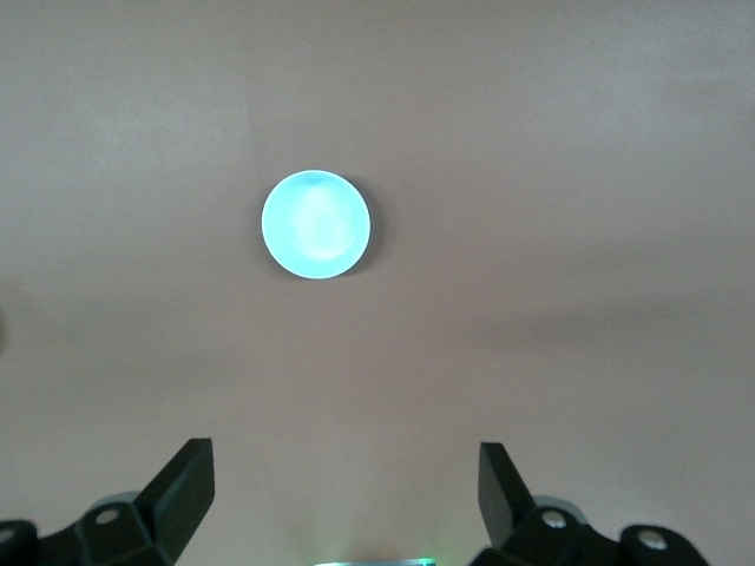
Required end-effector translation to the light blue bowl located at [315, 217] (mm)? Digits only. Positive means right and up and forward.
-63, 95, 393
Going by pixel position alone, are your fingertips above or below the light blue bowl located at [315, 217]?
below
